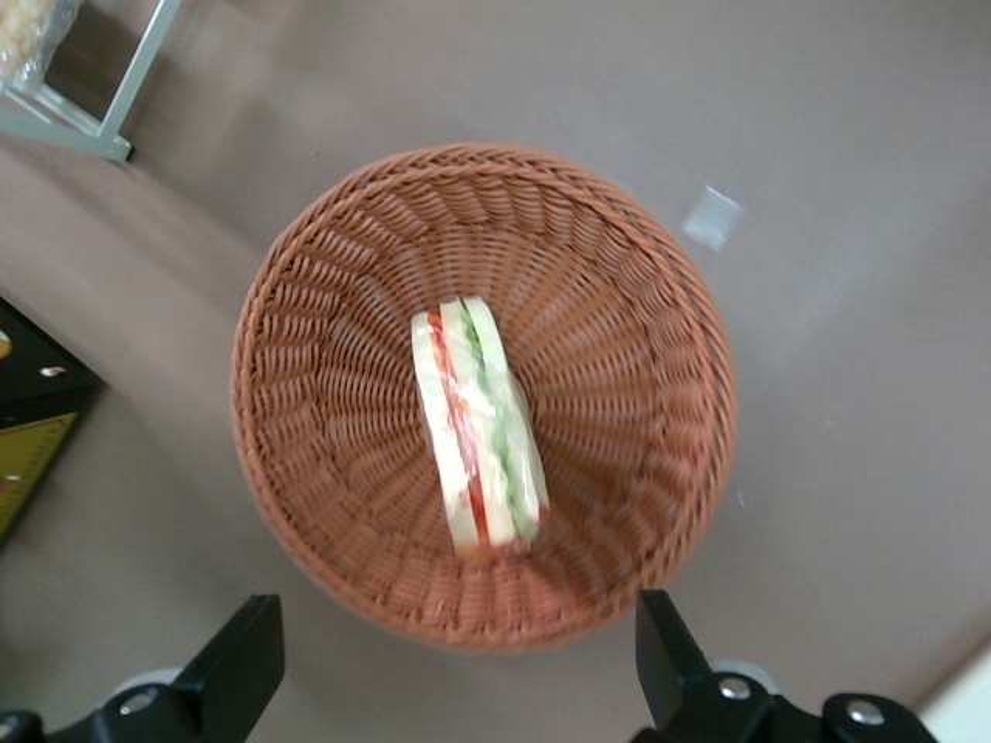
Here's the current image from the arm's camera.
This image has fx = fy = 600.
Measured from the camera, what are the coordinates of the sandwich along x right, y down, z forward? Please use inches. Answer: (-0.5, 0.9, 12.1)
